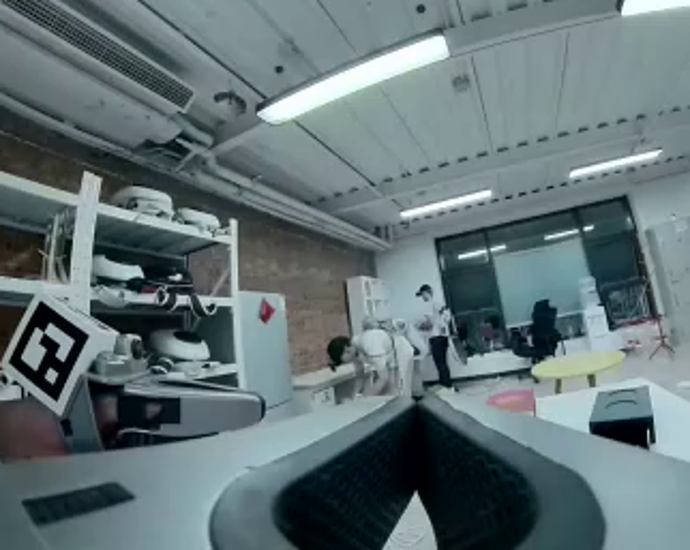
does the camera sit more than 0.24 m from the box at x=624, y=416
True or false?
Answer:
true
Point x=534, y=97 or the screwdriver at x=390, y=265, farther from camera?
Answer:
not visible
